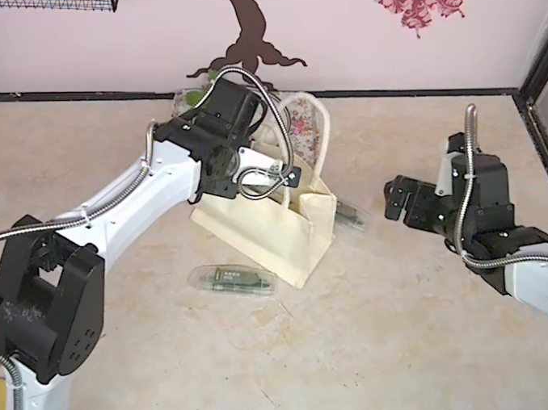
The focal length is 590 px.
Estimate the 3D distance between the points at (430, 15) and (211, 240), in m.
0.621
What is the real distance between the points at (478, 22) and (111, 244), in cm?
94.0
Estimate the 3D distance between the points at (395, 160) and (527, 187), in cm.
24.3
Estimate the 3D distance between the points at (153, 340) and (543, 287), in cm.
55.8
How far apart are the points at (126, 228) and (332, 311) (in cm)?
48.6
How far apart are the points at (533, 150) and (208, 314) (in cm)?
70.9
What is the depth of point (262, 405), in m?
0.840
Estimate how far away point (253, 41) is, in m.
1.184
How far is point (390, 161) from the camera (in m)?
1.135
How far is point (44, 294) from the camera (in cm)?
54.1
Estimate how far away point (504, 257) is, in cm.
63.3
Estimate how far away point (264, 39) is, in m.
1.190
